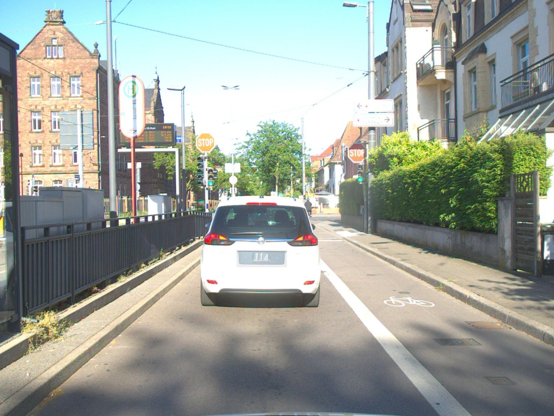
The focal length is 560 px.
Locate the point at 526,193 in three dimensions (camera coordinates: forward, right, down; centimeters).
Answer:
(1066, 476, -26)

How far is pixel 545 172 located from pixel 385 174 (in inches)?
434

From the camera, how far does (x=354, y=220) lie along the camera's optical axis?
105 ft

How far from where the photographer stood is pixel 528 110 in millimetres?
17663

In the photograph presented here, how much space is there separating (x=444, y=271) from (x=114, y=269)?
6653 millimetres

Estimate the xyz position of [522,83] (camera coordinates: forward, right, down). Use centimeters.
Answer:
(2195, 966, -468)

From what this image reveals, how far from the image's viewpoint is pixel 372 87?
41376mm

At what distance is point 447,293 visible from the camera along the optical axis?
998cm

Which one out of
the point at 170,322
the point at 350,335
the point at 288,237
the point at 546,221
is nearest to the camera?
the point at 350,335

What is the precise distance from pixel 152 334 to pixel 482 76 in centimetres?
2222

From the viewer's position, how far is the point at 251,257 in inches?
310

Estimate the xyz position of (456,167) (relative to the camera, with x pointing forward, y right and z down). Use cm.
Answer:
(1370, 441, -93)

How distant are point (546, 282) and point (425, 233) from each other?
8.05m

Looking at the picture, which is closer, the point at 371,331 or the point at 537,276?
the point at 371,331

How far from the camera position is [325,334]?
671 cm

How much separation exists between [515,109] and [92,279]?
15650mm

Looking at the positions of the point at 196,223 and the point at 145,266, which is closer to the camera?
the point at 145,266

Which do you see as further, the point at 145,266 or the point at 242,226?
the point at 145,266

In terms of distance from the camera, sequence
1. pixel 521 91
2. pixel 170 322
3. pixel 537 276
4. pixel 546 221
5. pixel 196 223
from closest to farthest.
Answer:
pixel 170 322
pixel 537 276
pixel 546 221
pixel 196 223
pixel 521 91

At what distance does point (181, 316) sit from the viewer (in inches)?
301

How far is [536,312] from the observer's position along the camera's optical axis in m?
7.48

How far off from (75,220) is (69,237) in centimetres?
68

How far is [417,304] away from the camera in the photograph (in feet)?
28.8
